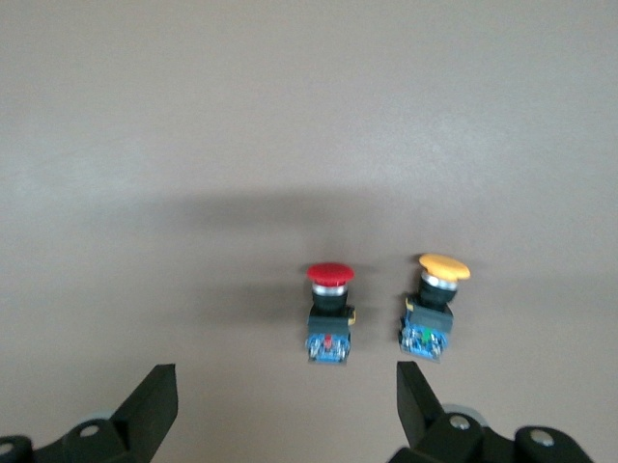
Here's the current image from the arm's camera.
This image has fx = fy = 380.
pixel x=144, y=286 depth estimate = 34.4 centimetres.
pixel x=144, y=286 ↔ pixel x=245, y=173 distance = 14.4 centimetres.
distance camera to pixel x=450, y=124 = 29.0 centimetres.
greater camera distance (pixel x=24, y=370, pixel x=245, y=173) = Pixel x=24, y=370.
distance from camera to pixel x=253, y=161 = 31.4 centimetres.
